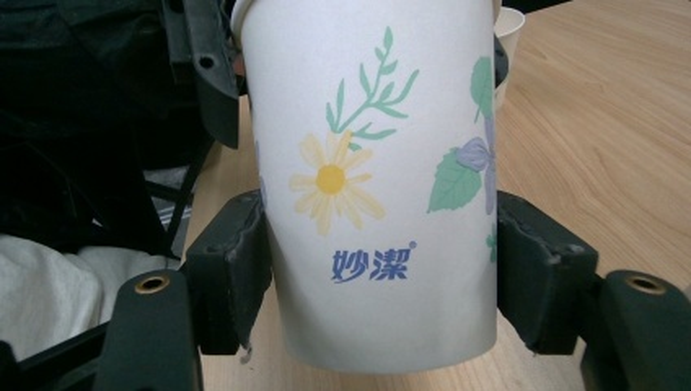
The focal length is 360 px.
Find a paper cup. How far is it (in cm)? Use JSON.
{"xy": [370, 72], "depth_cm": 6.7}
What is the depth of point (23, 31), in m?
0.234
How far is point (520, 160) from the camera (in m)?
0.292
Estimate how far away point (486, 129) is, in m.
0.076
